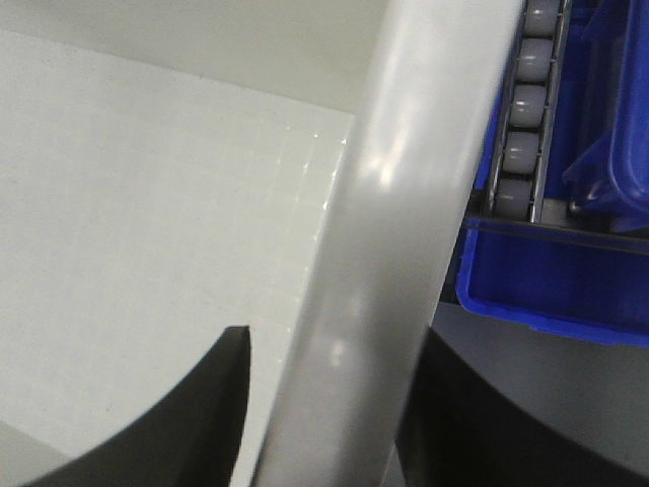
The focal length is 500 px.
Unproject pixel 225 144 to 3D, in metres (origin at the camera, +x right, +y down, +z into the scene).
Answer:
(-0.061, -0.050, 0.306)

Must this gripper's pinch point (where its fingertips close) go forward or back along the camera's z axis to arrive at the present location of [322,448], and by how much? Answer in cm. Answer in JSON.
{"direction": "back", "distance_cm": 3.9}

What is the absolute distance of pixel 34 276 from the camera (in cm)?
34.0

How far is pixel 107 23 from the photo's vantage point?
10.24 inches

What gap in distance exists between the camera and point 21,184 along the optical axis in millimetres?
346

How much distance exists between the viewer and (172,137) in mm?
316

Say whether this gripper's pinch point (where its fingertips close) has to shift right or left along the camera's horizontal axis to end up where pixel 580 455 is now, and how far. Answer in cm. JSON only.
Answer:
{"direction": "right", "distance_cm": 3.5}

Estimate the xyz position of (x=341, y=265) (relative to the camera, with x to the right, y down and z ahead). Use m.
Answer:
(0.002, 0.006, 0.076)

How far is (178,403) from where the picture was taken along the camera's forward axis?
0.278 ft

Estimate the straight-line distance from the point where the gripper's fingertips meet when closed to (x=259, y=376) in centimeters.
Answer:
17.7

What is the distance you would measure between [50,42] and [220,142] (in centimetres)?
14.1

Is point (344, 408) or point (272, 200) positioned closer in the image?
point (344, 408)

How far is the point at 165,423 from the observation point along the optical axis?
0.256ft

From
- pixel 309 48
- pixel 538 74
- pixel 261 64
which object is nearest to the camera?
pixel 309 48

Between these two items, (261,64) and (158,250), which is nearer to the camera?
(261,64)

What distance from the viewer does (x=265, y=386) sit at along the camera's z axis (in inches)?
8.96

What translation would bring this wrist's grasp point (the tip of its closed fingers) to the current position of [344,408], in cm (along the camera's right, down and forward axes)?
(0.3, 0.0, -3.6)

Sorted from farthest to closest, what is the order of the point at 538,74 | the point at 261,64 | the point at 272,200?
the point at 538,74 > the point at 272,200 > the point at 261,64

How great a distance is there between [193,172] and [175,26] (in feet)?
0.307

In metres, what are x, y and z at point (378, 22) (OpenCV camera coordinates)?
(0.017, -0.066, 0.165)

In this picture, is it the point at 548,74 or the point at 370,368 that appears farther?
the point at 548,74

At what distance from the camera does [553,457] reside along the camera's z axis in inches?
2.72

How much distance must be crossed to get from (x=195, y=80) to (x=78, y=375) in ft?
0.660

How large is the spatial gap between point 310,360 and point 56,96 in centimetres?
32.7

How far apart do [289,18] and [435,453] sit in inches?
6.30

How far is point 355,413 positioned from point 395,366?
0.010m

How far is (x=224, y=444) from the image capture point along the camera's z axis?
92 millimetres
